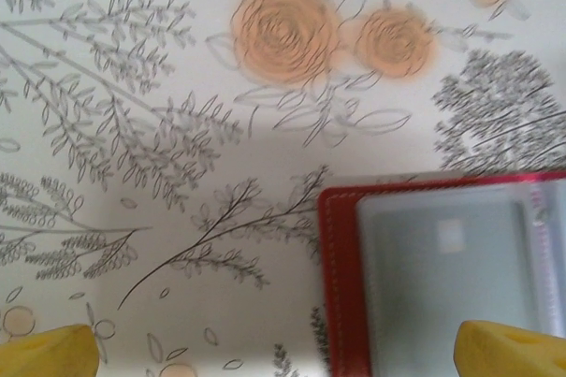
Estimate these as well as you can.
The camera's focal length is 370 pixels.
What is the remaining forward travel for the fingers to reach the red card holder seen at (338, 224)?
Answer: 4.4 centimetres forward.
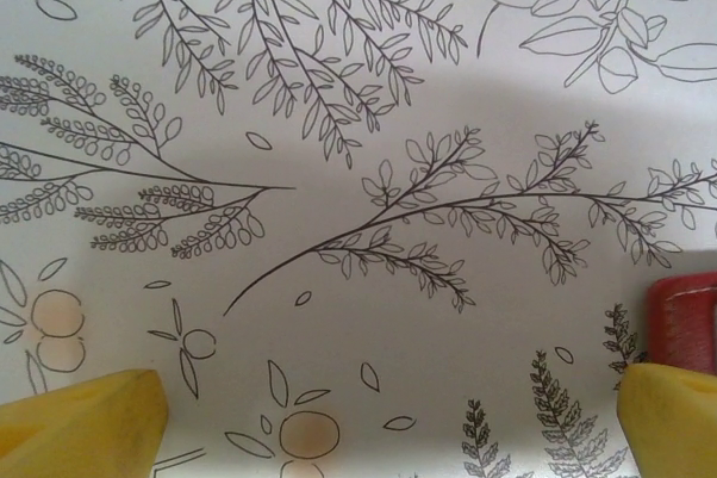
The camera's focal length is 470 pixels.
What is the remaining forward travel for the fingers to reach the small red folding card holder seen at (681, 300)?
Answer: 1.1 centimetres forward.
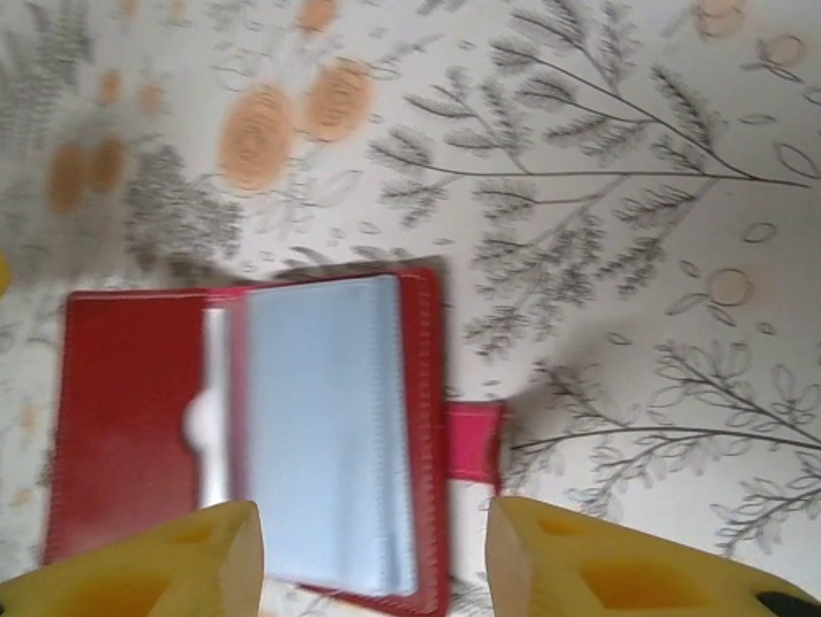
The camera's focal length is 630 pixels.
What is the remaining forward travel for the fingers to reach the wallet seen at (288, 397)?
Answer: 11.0 centimetres forward.
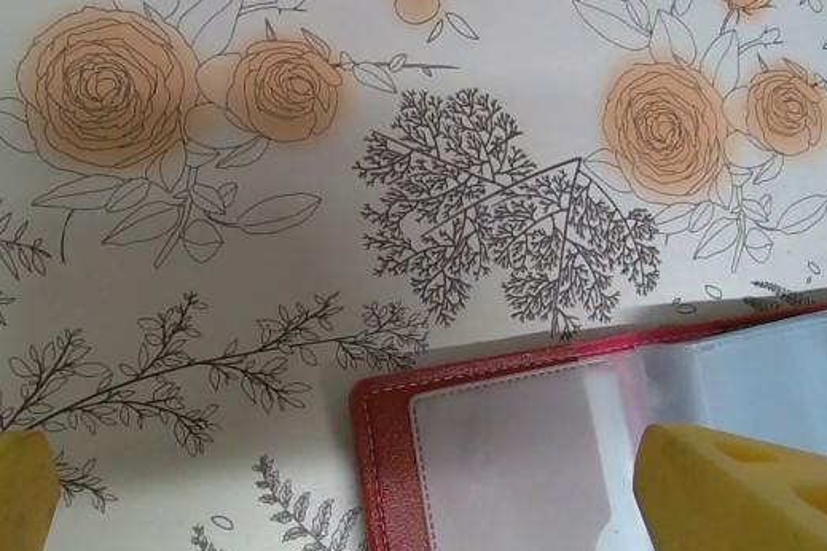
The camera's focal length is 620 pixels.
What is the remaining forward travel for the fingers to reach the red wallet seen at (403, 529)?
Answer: 2.6 centimetres forward.
